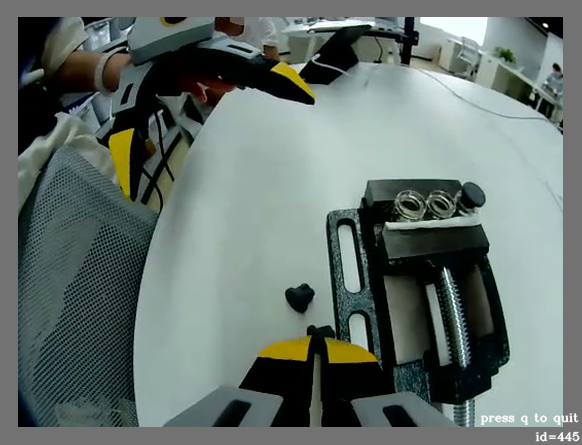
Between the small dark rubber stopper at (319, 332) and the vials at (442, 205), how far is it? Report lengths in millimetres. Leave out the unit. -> 114
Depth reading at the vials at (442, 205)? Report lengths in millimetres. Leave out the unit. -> 115
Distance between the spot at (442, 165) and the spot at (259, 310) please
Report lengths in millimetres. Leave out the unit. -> 241
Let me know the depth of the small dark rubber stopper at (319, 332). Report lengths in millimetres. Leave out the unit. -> 124
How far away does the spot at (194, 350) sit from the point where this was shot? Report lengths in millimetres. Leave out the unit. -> 134
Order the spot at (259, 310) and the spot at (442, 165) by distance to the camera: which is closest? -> spot at (259, 310)
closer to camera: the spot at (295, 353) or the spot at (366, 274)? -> spot at (295, 353)
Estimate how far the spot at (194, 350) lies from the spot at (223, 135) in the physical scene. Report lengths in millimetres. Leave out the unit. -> 270
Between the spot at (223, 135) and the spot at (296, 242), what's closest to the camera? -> spot at (296, 242)
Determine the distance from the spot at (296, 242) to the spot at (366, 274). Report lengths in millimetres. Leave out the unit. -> 60
